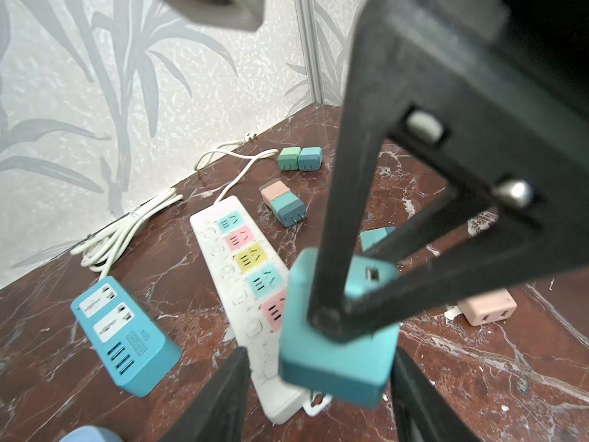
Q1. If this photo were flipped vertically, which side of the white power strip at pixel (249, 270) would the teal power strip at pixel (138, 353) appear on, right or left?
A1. Left.

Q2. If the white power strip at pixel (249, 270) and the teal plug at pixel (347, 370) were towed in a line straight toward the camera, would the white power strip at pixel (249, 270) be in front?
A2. No.

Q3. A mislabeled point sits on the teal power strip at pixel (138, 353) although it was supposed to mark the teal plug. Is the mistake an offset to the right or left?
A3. Left.

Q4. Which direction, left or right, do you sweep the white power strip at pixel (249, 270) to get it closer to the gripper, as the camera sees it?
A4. Right.

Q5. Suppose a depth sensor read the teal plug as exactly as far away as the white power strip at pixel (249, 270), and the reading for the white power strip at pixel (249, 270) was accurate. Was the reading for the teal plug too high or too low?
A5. Too high.

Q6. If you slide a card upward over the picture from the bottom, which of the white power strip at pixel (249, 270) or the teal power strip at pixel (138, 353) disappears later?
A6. The white power strip.

